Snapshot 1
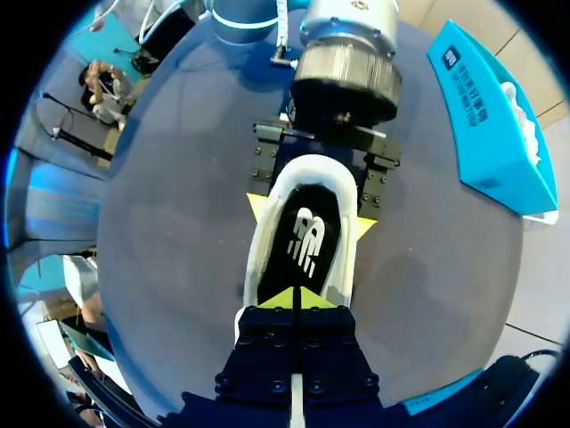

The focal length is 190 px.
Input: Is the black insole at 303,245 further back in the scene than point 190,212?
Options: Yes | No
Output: No
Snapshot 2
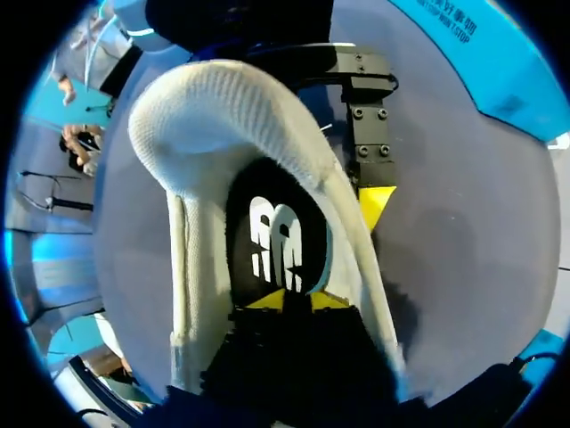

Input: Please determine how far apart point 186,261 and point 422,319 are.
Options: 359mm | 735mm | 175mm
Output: 175mm
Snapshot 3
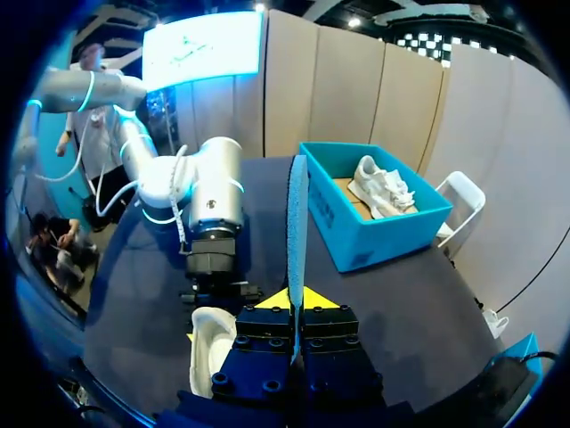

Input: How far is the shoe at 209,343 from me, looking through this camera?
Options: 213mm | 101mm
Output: 213mm
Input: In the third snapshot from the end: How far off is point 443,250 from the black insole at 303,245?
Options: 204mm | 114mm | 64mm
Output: 204mm
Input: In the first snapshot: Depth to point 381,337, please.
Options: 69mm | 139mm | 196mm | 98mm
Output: 196mm
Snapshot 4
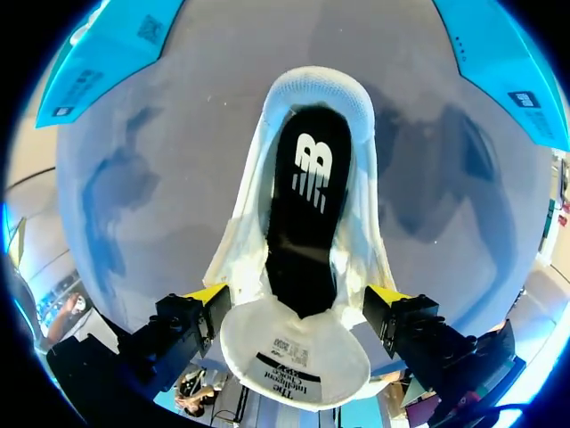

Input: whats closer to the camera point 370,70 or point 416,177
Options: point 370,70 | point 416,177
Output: point 370,70
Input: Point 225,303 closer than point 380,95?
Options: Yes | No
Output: Yes
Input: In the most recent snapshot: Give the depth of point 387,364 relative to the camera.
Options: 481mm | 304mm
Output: 304mm
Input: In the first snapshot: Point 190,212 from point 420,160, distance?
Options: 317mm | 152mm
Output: 317mm
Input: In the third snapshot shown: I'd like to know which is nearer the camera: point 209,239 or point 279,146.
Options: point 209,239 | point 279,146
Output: point 209,239
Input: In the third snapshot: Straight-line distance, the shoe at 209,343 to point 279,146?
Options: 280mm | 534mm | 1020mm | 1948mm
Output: 1948mm
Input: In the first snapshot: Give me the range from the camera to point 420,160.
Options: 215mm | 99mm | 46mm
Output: 215mm
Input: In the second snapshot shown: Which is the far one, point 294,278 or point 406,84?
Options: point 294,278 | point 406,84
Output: point 406,84
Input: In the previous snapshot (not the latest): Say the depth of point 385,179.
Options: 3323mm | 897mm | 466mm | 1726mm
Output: 466mm
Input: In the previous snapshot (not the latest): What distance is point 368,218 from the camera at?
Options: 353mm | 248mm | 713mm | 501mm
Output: 501mm
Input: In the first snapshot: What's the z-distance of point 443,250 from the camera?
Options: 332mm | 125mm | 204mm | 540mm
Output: 204mm
